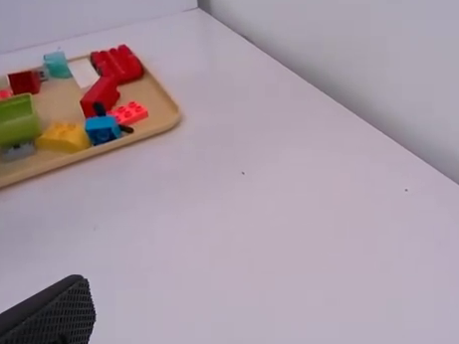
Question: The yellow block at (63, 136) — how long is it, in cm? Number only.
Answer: 5.3

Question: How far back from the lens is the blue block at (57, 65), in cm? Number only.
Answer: 59.0

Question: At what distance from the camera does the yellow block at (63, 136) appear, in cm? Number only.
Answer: 45.2

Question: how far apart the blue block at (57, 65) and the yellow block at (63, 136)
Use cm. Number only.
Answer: 19.8

